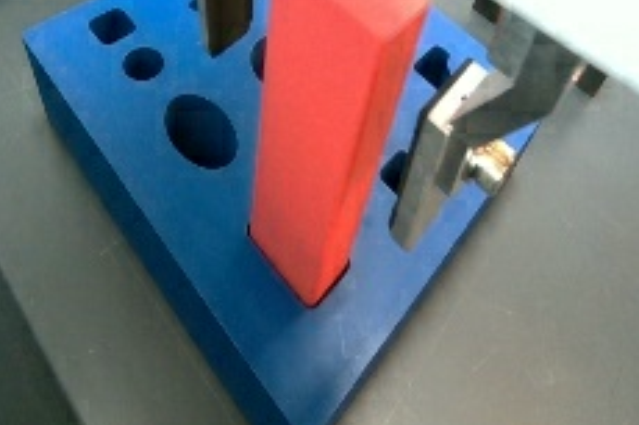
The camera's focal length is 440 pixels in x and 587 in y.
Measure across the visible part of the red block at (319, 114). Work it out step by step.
Actual size ≈ 4.5 cm
Edges: (263, 109), (390, 122)
Apparent size = √((390 - 263)² + (122 - 109)²) = 128 px
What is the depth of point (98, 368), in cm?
21.2
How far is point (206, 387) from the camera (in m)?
0.214
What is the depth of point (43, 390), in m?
0.204
